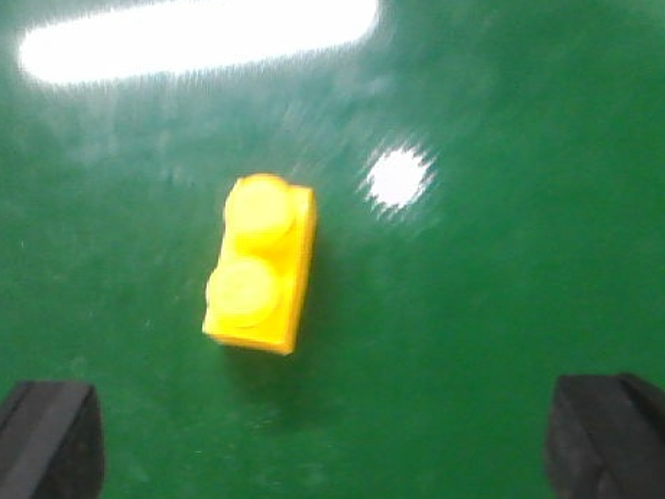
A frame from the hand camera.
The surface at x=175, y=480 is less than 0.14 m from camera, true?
No.
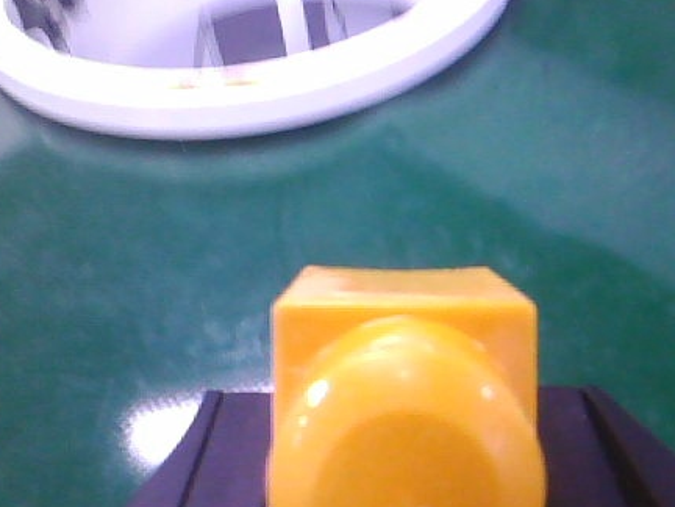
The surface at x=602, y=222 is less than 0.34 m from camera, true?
No.
